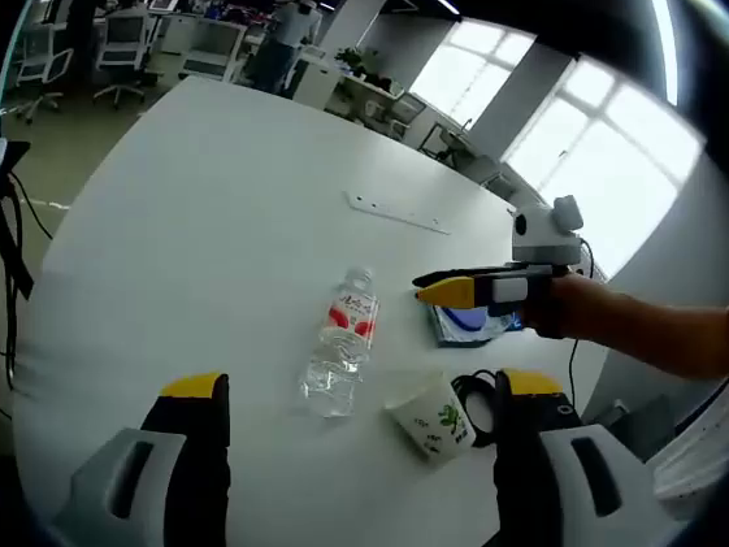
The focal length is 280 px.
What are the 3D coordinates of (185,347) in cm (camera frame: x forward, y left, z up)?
(19.6, 15.6, -6.7)

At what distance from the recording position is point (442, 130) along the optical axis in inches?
113.82

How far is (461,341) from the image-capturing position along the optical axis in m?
0.381

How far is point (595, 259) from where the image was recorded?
178.7 cm

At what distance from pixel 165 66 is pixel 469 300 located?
357.9cm

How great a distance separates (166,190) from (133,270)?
0.143 m

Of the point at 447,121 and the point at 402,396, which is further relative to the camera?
the point at 447,121

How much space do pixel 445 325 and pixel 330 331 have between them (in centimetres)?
21.0

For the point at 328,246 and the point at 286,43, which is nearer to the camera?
the point at 328,246

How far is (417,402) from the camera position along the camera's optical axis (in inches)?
8.80

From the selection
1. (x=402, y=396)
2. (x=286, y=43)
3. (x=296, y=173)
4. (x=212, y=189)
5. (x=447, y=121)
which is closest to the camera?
(x=402, y=396)

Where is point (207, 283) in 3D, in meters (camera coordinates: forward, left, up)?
(0.247, 0.161, -0.013)

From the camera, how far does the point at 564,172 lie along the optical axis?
6.633ft

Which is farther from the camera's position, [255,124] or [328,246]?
[255,124]

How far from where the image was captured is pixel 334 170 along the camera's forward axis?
56.1 centimetres

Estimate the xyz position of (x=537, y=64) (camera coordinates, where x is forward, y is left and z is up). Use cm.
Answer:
(199.8, -206.0, 240.5)

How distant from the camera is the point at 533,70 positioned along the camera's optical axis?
6.765 feet

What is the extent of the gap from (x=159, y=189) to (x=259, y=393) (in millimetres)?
294

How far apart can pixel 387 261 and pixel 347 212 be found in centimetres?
11.8

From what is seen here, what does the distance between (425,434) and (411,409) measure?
3.1cm

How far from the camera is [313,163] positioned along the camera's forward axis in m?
0.542

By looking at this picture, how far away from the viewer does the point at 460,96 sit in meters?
3.046

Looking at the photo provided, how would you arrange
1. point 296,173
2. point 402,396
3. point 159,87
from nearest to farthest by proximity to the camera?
point 402,396 < point 296,173 < point 159,87
